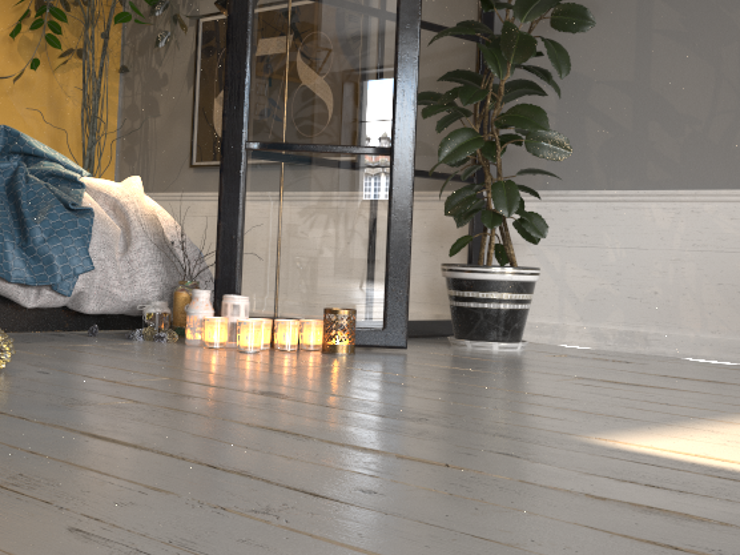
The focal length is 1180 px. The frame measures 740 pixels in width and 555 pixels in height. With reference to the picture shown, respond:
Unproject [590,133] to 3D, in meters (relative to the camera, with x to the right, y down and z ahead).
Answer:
(0.85, -0.55, 4.53)

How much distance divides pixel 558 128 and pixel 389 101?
1012 millimetres

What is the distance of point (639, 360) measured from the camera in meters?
4.06

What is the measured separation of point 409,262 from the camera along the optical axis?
153 inches

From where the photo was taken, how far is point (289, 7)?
3865mm

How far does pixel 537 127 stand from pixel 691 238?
817 mm

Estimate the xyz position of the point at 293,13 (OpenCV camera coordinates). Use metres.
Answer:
(-0.25, -0.88, 3.87)

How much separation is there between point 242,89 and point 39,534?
8.90 ft

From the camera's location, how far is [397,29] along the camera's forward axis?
3.86 metres

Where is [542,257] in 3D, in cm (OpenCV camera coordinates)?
(68, -8, 468)

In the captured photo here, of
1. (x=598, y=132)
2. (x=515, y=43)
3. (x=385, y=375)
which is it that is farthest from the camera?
(x=598, y=132)

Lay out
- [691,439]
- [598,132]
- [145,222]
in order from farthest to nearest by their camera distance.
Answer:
[598,132]
[145,222]
[691,439]

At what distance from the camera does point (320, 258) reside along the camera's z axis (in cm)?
388

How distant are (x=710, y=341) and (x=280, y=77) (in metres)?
1.75

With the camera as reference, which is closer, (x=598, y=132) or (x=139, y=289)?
(x=139, y=289)

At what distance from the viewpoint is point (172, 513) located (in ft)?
4.70

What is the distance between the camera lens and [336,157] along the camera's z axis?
12.7 feet

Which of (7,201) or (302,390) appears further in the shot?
(7,201)

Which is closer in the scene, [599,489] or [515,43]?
[599,489]

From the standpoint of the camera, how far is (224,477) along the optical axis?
5.46ft

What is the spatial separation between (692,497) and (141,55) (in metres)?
5.39

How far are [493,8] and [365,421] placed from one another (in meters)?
2.12

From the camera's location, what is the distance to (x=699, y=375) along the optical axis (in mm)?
3556
